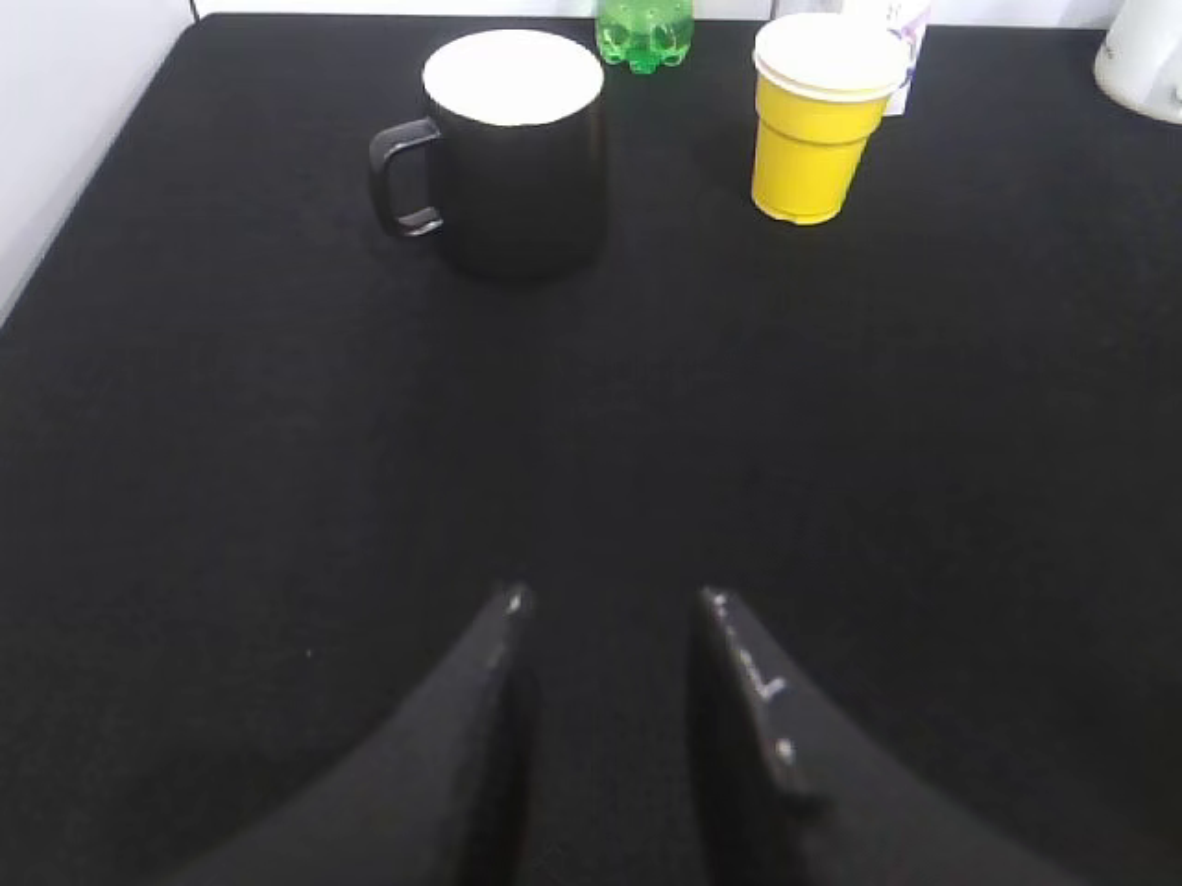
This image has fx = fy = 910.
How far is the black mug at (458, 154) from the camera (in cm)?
40.1
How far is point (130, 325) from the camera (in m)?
0.392
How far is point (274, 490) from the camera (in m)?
0.338
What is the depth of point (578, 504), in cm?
33.8
